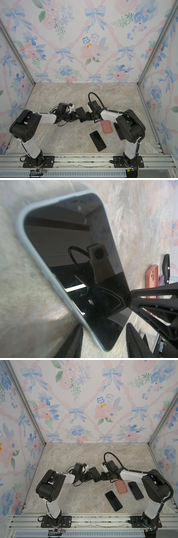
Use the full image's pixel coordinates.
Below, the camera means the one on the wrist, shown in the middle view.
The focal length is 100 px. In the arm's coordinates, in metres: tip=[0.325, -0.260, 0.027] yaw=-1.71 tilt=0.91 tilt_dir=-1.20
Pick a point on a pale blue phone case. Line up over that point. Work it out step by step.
Pale blue phone case: at (50, 278)
Spot straight below the gripper: (92, 322)
Offset right in the image ≈ -0.039 m
Offset up in the image ≈ 0.047 m
Image right, in the arm's axes = (cos(yaw), sin(yaw)) = (cos(-1.71), sin(-1.71)) = (-0.139, -0.990)
Image up, in the arm's axes = (-sin(yaw), cos(yaw)) = (0.990, -0.139)
Move = offset right × image right + offset up × image up = -0.039 × (-0.139, -0.990) + 0.047 × (0.990, -0.139) = (0.052, 0.032) m
Goal = tip + move = (0.325, -0.260) + (0.052, 0.032) = (0.377, -0.228) m
Distance to move = √(0.052² + 0.032²) = 0.061 m
Lined up to begin with (within 0.02 m)? 0.061 ≥ 0.02, so no
